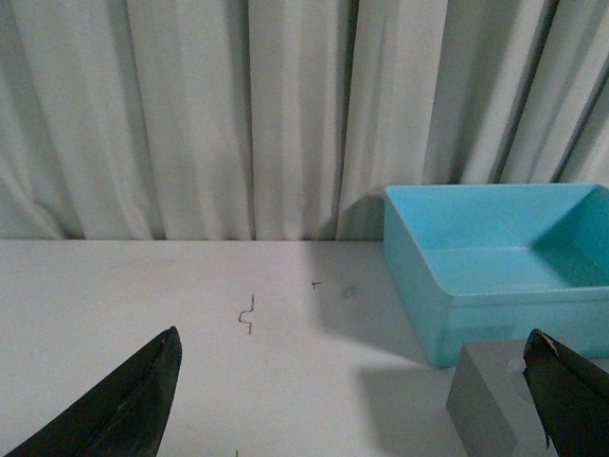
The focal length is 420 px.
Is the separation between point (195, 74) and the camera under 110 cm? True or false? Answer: true
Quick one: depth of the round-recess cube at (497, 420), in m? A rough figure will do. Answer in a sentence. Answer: Along the camera's viewing axis, the round-recess cube at (497, 420) is 0.29 m out.
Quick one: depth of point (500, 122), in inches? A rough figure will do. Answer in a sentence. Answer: The range from the camera to point (500, 122) is 22 in.
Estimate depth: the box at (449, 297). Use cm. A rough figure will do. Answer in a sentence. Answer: The camera sees the box at (449, 297) at a depth of 37 cm.
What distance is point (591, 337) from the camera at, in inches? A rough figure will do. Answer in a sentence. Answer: The camera sees point (591, 337) at a depth of 16 in.
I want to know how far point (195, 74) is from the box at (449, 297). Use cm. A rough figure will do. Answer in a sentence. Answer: The distance from point (195, 74) to the box at (449, 297) is 37 cm.
